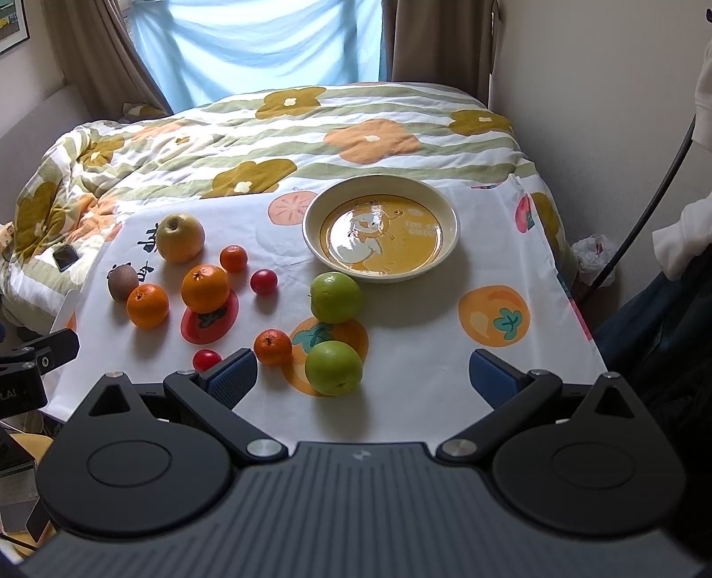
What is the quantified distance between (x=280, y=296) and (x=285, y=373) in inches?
3.93

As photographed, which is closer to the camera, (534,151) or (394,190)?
(394,190)

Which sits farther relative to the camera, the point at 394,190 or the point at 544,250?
the point at 394,190

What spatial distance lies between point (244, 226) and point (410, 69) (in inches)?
51.69

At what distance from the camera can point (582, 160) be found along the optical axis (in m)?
0.814

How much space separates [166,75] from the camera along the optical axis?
133.2cm

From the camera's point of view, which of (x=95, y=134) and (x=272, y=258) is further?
(x=95, y=134)

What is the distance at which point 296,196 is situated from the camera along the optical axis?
51.4 cm

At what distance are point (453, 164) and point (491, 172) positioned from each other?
0.358 ft

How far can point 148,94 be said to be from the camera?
1.338 meters

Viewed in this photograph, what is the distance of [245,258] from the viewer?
410 millimetres

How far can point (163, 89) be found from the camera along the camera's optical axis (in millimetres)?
1390

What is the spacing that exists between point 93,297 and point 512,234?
64.3cm

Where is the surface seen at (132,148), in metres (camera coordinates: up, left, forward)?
(0.507, 0.916, 1.034)

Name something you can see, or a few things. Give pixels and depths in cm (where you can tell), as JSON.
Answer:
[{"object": "bowl", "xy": [381, 271]}, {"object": "pear", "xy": [180, 237], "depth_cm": 40.1}, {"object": "cloth-covered table", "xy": [423, 355], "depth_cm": 33.6}, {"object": "kiwi", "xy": [123, 279], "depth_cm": 37.7}, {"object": "small tangerine", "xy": [273, 347], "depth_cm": 31.7}, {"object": "cherry tomato", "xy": [263, 281], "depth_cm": 37.9}]

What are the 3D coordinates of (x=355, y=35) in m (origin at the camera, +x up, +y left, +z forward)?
(1.188, 0.023, 1.338)

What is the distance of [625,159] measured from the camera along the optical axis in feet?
2.033

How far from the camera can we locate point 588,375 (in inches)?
9.96
